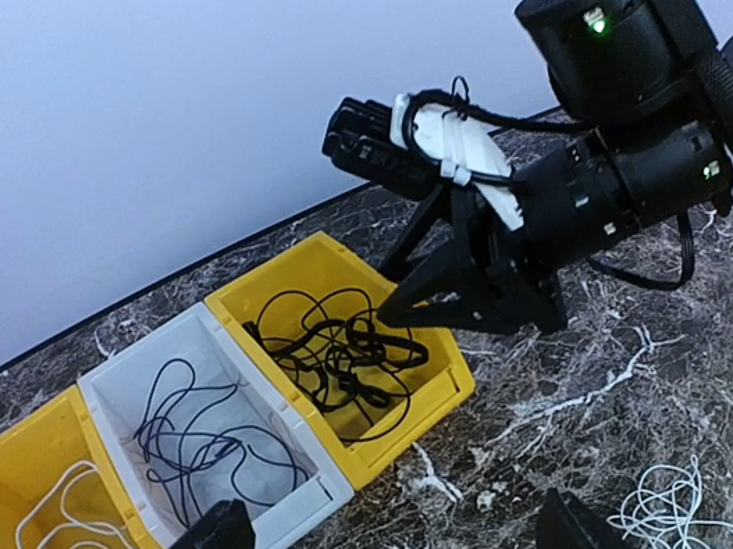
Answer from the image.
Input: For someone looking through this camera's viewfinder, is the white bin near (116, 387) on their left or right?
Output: left
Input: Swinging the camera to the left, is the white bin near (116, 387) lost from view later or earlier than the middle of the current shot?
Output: later
